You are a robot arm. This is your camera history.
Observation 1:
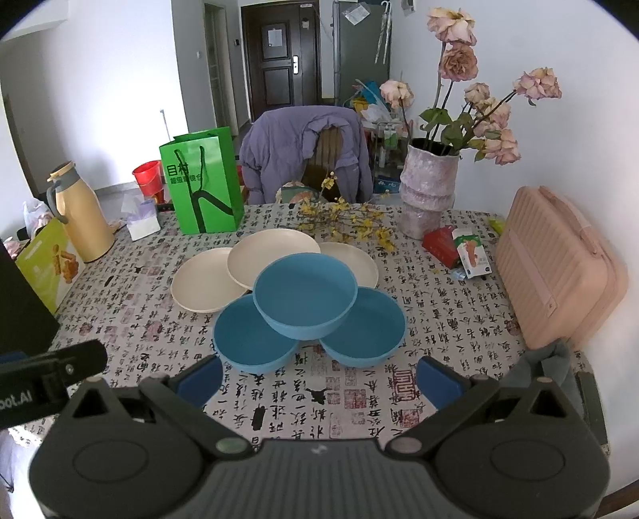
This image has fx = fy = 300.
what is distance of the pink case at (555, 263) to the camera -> It's 416 mm away.
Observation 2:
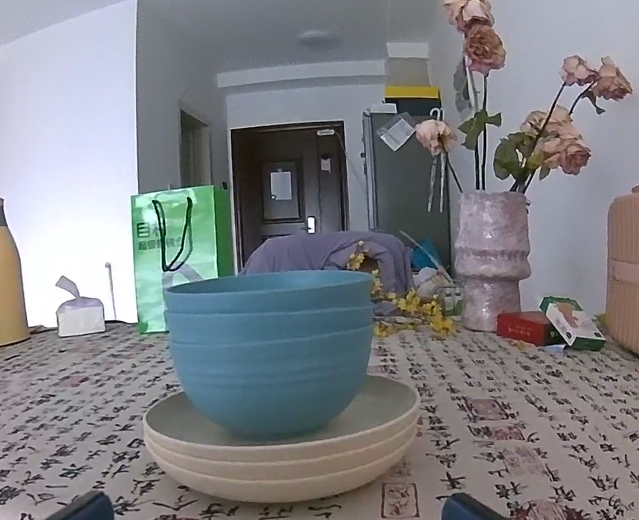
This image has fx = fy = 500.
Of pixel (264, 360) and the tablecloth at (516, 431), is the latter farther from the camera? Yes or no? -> Yes.
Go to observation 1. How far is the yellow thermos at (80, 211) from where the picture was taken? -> 661 mm.
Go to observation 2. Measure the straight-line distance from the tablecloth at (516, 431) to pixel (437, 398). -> Roughly 115 mm.
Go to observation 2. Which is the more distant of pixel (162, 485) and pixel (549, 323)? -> Pixel (549, 323) is further away.
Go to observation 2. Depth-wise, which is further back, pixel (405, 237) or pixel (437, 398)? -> Pixel (405, 237).
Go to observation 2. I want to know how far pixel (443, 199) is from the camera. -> Depth: 3598 mm.
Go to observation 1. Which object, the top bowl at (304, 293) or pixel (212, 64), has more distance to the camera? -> Looks like pixel (212, 64).
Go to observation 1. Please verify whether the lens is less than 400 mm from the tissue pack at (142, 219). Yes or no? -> No.
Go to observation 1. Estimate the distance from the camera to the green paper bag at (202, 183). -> I'd estimate 718 mm.
